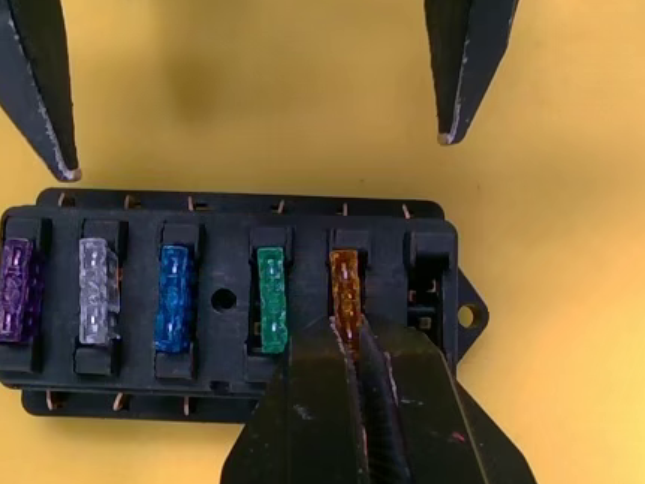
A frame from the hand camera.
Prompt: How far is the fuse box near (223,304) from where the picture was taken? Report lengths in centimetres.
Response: 11.1 centimetres.

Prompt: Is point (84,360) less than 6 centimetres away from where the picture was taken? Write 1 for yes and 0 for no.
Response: 0

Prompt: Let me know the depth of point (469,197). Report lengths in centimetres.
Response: 14.0 centimetres.

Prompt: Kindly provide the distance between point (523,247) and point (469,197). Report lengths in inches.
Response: 0.7 inches.

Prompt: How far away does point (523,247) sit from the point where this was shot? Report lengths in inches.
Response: 5.4 inches.

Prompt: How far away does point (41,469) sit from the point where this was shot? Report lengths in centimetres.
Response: 12.3 centimetres.

